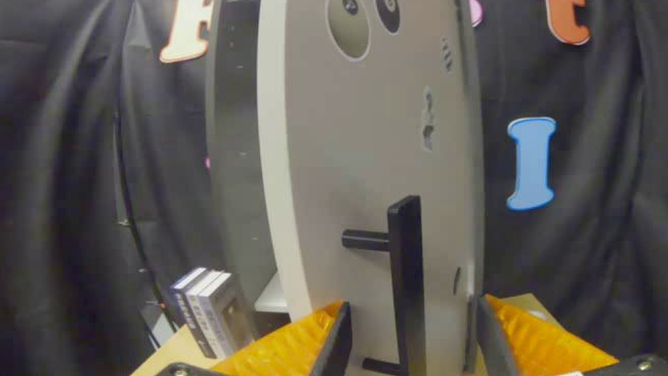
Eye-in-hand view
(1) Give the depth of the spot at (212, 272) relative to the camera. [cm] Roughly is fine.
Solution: The depth is 78 cm.
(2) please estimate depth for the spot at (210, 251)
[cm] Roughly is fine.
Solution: The camera is 88 cm from the spot at (210, 251).
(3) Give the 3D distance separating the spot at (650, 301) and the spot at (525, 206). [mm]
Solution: roughly 692 mm
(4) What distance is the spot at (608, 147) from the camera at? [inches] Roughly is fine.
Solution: Looks like 33 in.
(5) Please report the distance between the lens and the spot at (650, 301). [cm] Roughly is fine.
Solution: It's 74 cm away.
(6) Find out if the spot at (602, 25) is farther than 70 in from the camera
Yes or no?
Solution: No.
